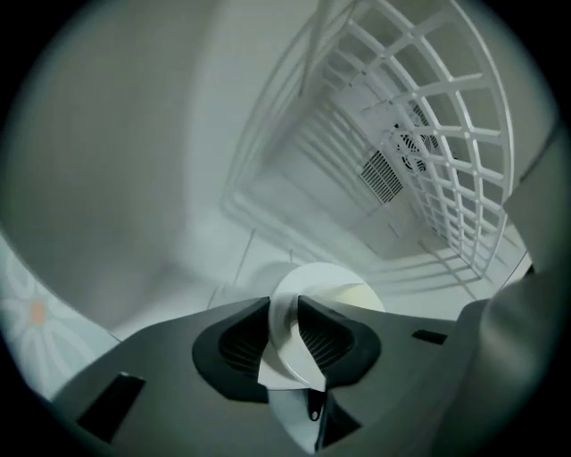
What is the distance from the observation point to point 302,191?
0.627ft

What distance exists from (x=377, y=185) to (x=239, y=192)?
0.687ft

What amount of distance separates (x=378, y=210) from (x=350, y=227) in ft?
0.19

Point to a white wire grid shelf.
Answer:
[446,134]

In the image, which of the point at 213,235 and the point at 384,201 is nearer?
the point at 213,235

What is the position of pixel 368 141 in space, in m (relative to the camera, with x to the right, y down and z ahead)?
(0.117, -0.122, 0.151)

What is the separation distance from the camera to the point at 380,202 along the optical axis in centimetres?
19.6

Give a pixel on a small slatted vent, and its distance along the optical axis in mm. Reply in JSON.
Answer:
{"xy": [383, 174], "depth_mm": 173}

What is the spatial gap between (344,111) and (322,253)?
0.22 metres

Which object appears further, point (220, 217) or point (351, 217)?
point (351, 217)

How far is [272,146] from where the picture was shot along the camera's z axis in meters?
0.16

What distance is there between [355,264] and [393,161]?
20.9 centimetres

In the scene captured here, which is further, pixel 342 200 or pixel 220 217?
pixel 342 200

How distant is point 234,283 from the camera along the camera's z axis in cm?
10.5

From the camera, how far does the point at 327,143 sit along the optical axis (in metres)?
0.16

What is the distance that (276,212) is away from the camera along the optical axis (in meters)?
0.20

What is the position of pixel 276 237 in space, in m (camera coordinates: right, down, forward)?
(-0.012, 0.013, 0.186)

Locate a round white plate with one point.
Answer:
(326, 284)

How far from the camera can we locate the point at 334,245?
0.780 ft

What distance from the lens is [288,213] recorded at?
0.676 feet
